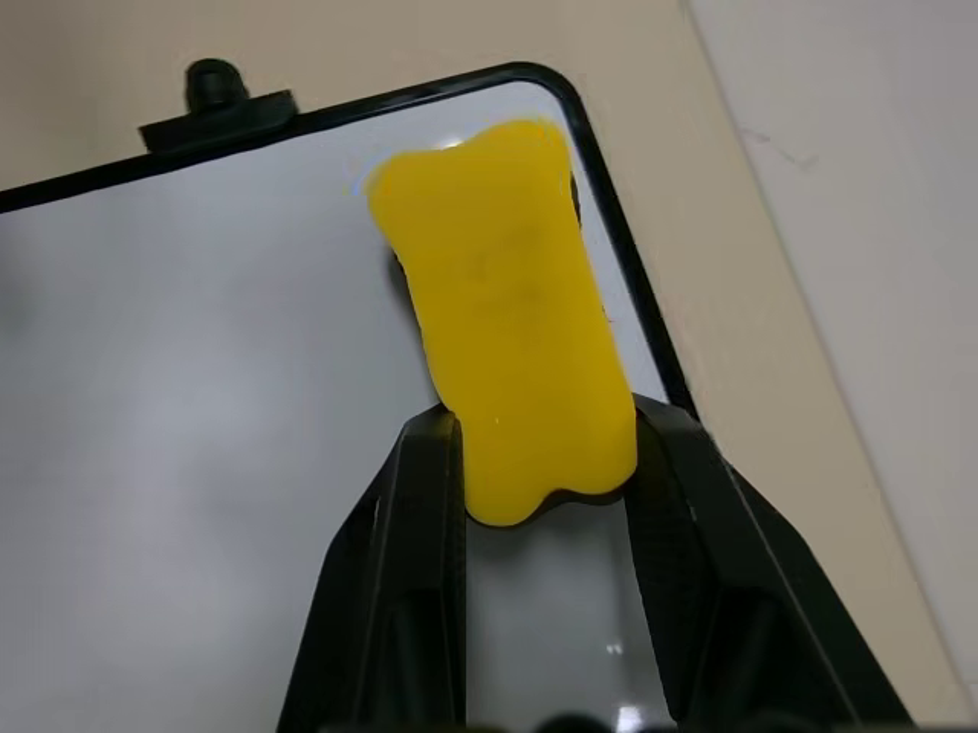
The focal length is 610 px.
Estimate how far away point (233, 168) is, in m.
0.126
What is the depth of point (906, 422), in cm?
13.6
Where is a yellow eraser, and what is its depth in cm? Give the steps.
Position in the image: (477, 220)
Edge pixels: (458, 145), (568, 488)
Span in pixels = √((568 - 458)² + (488 - 145)²) = 360 px
Real span ≈ 5.8 cm
Depth = focal length · real span / span in pixels = 610 · 5.8 / 360 = 9.8 cm
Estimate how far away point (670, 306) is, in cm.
12.9
